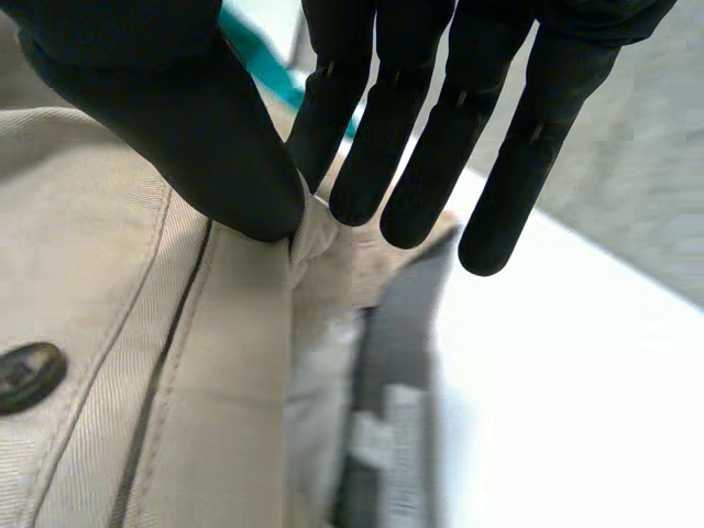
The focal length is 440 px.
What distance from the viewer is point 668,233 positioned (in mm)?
472

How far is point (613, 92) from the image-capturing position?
48.6 centimetres

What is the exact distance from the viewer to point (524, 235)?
0.482 meters

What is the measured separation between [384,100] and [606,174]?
0.473 meters

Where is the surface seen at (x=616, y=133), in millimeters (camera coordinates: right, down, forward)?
(306, -145, 490)

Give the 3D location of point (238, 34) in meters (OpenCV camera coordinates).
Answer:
(-0.157, -0.322, 0.614)

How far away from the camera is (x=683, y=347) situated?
0.381 m

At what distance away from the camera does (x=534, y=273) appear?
1.364 ft

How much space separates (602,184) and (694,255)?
0.398ft

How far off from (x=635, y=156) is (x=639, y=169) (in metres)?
0.016

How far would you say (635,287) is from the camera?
452mm

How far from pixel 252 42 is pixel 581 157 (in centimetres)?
47.4

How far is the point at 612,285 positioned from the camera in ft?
1.452

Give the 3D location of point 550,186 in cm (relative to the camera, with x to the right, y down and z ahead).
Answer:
(26.0, -9.5, 55.4)

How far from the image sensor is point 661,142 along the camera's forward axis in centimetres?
46.1

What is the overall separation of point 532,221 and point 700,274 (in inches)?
6.95

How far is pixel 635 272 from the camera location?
0.483 meters

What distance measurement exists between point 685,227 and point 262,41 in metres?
0.589
